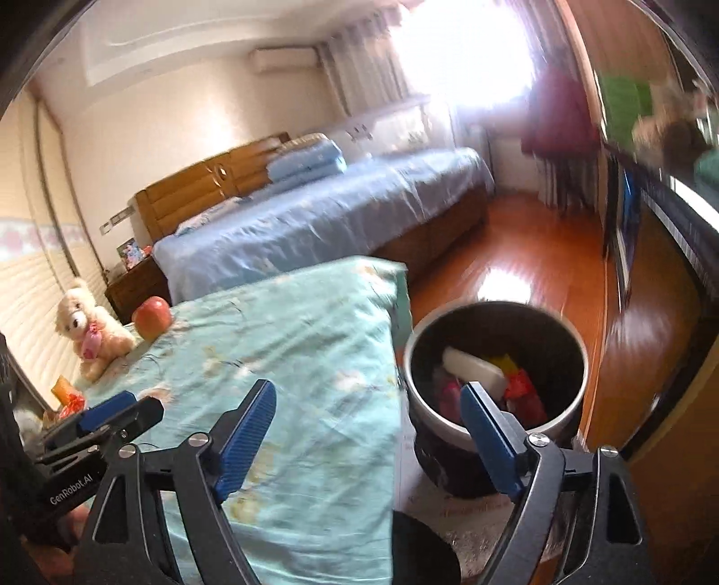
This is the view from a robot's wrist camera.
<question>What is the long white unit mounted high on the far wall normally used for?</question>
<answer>Cooling or heating the room</answer>
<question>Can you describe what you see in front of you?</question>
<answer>I see a bedroom with a blue-covered bed by a bright window, a surface draped in a pale green floral cloth, and an open dark bin with some items inside, with black and blue gripper fingers in the foreground.</answer>
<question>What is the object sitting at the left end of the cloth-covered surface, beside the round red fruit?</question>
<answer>It is a light-coloured teddy bear with a pink bow.</answer>
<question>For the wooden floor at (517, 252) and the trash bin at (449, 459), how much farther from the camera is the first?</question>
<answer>The depth of the wooden floor at (517, 252) minus the depth of the trash bin at (449, 459) comes out to 1.09 meters.</answer>
